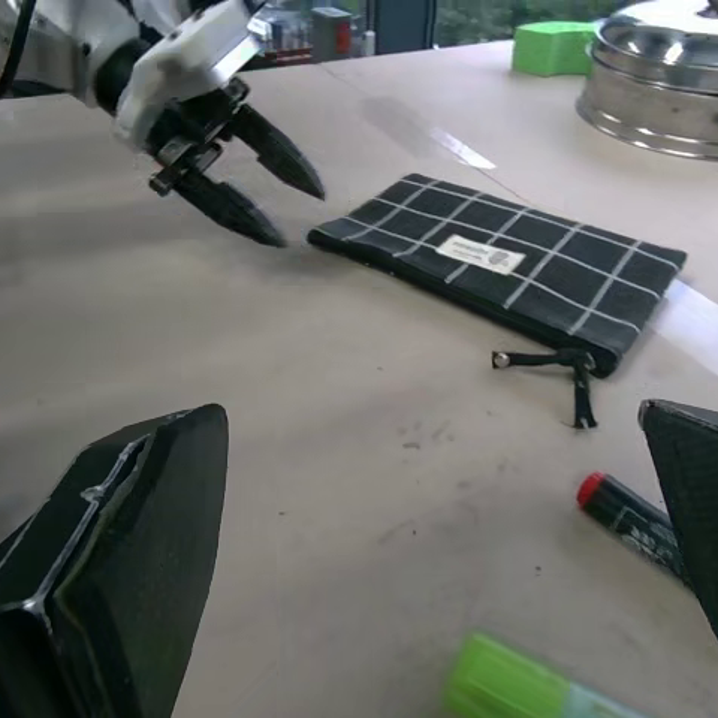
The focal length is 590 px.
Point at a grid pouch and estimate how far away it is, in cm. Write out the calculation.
Location: (579, 287)
Opposite edges: (315, 227), (644, 325)
Span in the image = sqrt((644 - 315)^2 + (325 - 227)^2) = 343 px
Real span ≈ 20.1 cm
Depth = focal length * real span / span in the image = 590 * 20.1 / 343 = 34.6 cm
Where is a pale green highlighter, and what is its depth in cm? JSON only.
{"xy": [549, 48], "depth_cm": 65.2}
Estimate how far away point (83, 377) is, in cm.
29.3
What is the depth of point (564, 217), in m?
0.42
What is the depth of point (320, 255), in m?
0.38
